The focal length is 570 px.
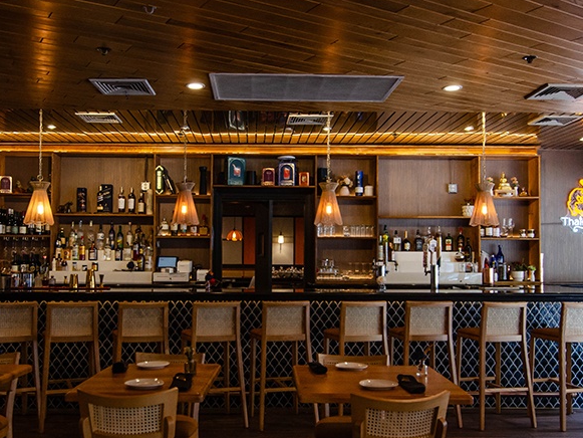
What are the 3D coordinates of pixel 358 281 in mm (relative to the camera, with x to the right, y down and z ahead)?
(977, 924, 8339)

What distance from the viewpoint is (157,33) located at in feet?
12.4

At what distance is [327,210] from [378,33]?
2545 mm

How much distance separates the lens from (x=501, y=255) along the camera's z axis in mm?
8787

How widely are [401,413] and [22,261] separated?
7215 millimetres

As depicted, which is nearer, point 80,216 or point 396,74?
point 396,74

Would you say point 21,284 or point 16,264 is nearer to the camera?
point 21,284

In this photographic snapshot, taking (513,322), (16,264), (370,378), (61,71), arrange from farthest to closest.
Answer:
(16,264) → (513,322) → (61,71) → (370,378)

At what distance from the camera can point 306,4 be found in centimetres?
337

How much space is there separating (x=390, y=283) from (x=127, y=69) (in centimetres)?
490

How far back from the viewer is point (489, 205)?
636 centimetres

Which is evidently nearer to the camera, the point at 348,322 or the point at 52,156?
the point at 348,322

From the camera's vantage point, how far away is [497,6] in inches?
137

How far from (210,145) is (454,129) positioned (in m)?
3.45

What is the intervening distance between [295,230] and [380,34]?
8364 millimetres

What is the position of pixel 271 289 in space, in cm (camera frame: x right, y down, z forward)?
(-21, 75, 592)

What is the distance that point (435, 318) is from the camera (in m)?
5.23

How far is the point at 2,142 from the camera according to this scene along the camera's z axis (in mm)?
8129

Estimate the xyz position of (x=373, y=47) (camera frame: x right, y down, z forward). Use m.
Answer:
(0.57, -1.20, 4.11)

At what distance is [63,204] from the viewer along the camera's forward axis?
829 centimetres

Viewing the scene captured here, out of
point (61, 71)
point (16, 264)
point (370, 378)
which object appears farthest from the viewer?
point (16, 264)

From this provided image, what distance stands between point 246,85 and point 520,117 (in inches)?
145

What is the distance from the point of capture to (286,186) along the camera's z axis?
27.6 ft
